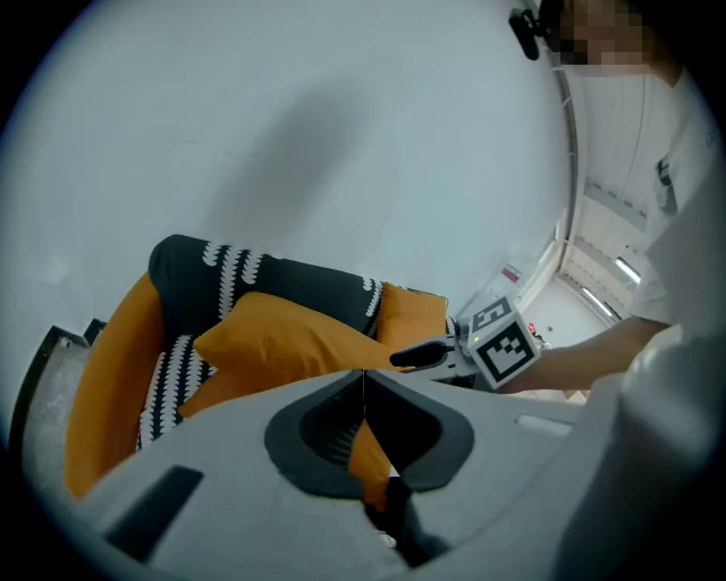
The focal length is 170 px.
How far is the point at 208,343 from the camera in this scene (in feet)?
0.636

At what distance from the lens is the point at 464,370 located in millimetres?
166

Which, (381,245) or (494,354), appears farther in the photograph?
(381,245)

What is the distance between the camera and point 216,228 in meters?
0.425

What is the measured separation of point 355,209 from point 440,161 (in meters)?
0.415

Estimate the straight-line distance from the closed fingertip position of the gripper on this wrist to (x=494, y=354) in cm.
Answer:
13.3

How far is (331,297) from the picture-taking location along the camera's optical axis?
66.9 cm

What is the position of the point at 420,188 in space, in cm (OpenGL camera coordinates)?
(23.5, 39.7, -61.7)

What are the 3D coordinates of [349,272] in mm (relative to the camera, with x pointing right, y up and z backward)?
(-52, 62, -737)

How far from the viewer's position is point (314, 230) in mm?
570

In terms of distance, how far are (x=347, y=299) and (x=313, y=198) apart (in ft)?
1.337

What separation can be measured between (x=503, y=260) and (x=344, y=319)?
1504 mm

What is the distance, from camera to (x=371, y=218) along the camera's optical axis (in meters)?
0.623

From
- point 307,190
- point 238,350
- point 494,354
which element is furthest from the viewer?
point 307,190

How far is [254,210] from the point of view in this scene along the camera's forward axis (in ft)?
1.479

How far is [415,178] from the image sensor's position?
583mm

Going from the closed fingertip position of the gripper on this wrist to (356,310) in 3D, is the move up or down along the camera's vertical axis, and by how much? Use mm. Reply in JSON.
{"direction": "down", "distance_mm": 50}

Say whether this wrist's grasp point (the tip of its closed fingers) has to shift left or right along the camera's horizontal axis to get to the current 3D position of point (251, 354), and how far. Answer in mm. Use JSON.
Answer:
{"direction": "left", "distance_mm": 180}

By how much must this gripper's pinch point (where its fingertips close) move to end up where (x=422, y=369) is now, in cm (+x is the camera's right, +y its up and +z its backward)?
(7.1, -5.4, -9.4)

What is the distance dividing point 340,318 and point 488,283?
1452 millimetres

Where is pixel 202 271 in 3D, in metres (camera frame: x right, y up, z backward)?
(-0.484, 0.047, -0.407)

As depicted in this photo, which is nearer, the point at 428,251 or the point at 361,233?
the point at 361,233

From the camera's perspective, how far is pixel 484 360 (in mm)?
148

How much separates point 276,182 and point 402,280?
721 mm

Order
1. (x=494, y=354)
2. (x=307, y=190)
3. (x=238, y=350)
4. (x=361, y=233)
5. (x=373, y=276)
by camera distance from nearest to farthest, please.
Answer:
(x=494, y=354)
(x=238, y=350)
(x=307, y=190)
(x=361, y=233)
(x=373, y=276)

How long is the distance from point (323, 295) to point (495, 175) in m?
1.097

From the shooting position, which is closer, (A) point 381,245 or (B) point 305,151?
(B) point 305,151
